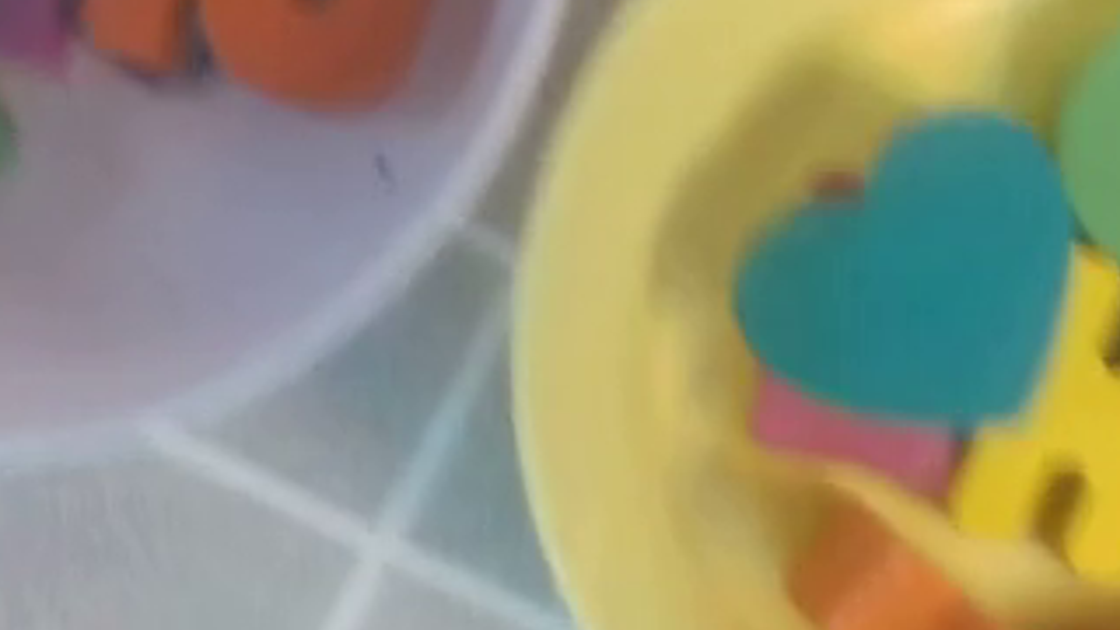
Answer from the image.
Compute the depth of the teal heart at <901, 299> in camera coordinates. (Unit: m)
The range from the camera to the teal heart at <901, 299> is 0.224 m.
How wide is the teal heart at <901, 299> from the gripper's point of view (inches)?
The span of the teal heart at <901, 299> from edge to edge is 1.2 in.
